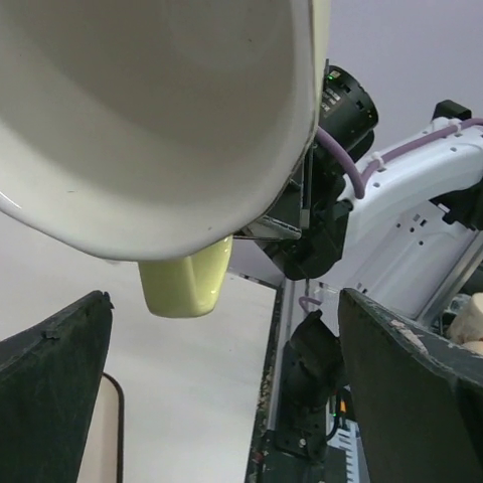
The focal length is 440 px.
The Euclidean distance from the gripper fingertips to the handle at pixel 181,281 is 37 millimeters.
